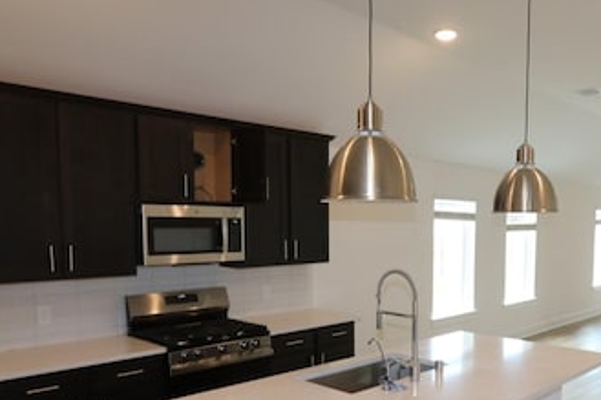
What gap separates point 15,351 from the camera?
3615mm

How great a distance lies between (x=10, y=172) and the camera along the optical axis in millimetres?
3421

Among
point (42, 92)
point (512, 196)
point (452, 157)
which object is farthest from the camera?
point (452, 157)

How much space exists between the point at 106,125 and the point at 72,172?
0.36 metres

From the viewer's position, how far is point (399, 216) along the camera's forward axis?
5.84 meters

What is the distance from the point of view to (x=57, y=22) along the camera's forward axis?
3209 millimetres

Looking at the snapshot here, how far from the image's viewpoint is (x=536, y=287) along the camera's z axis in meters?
7.71

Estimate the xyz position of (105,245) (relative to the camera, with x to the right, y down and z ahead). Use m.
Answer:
(-1.15, 0.30, 3.72)

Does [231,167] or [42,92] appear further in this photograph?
[231,167]

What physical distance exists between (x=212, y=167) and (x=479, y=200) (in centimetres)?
360

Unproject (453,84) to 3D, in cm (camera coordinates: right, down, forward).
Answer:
(127, -93, 465)

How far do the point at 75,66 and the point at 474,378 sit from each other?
273cm

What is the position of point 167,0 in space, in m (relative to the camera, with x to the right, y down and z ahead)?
(-0.63, -0.98, 3.18)

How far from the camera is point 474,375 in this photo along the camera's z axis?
2.57 meters

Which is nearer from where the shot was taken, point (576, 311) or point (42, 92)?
point (42, 92)

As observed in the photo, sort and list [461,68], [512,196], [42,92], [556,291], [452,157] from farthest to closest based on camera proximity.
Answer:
[556,291] > [452,157] > [461,68] > [42,92] > [512,196]

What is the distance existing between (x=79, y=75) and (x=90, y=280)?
4.22ft

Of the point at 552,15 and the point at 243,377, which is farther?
the point at 243,377

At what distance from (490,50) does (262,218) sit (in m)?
2.06

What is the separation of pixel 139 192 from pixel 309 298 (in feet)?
6.14

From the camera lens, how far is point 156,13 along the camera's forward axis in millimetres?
3272

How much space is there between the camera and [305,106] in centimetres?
449

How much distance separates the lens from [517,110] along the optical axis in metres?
5.32
